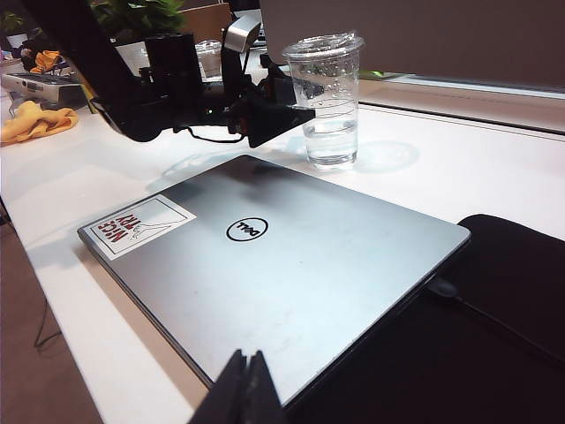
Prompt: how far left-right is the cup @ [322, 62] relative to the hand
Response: 3.9 cm to the right

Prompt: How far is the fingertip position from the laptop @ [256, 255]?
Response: 24.5 cm

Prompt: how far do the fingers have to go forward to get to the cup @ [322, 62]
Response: 39.6 cm

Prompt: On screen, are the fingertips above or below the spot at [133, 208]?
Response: below

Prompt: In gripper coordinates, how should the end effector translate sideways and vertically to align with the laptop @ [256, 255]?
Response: 2.2 cm to the left, 12.8 cm down

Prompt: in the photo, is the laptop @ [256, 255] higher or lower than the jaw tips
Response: higher

